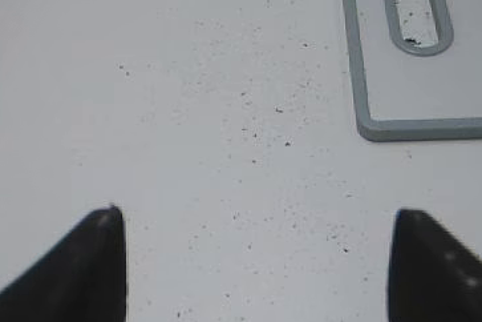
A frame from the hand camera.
- Is the board near <367, 71> left or right of the gripper, and by how much?
1) right 0.075 m
2) left 0.075 m
- 1
- Project the fingertip-to-board near <367, 71> vector onto the approach axis: how long is it?
1) 1.106 m
2) 0.154 m
3) 0.574 m
4) 0.298 m
- 4
